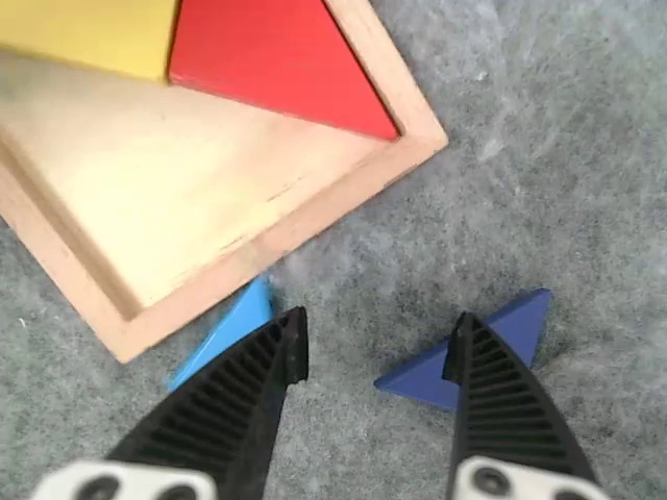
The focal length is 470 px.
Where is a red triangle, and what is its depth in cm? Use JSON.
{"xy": [272, 54], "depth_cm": 14.1}
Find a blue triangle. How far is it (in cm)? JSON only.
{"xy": [418, 380], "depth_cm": 15.5}
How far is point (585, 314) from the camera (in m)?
0.168
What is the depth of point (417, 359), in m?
0.157
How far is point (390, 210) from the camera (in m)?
0.155
